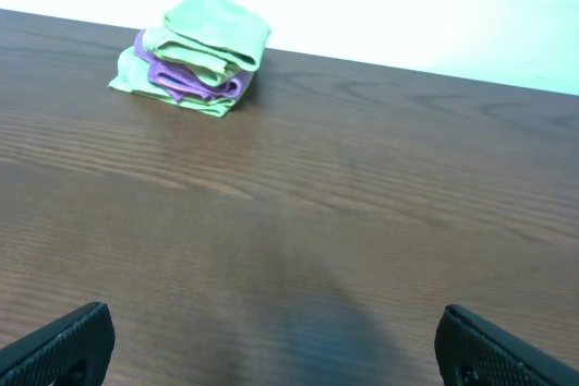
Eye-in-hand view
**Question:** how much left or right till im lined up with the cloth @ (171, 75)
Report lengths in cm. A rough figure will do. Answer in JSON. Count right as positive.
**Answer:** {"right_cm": -11}

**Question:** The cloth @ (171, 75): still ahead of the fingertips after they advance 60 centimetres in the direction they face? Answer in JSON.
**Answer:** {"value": false}

